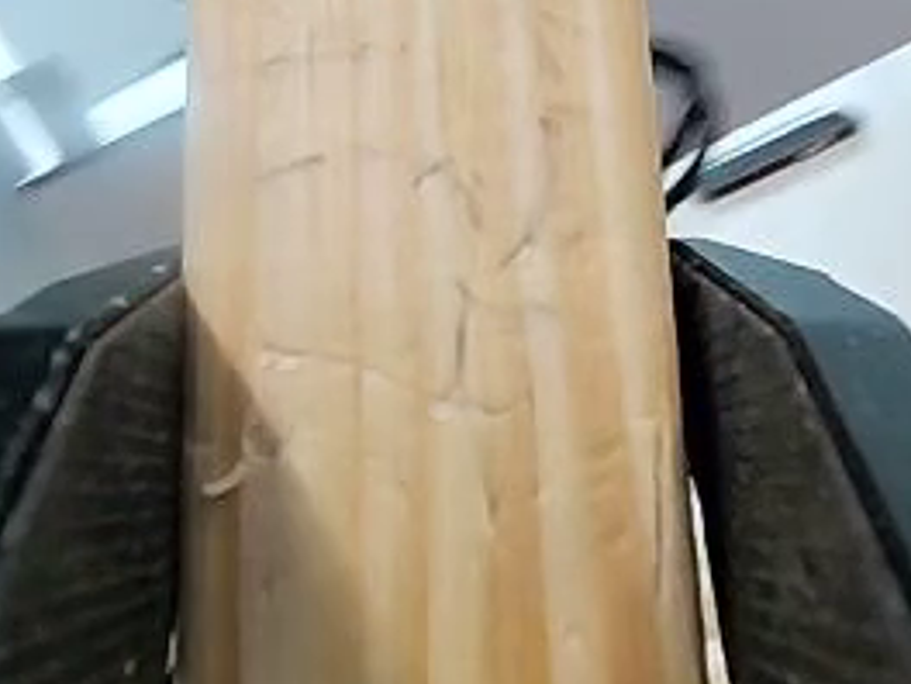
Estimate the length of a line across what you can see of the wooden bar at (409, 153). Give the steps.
Physical span: about 3.9 cm
Edges: (191, 153), (653, 153)
Apparent span = 653 - 191 = 462 px
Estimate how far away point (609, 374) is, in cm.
7.9
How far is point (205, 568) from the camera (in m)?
0.082
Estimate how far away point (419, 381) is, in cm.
8.1
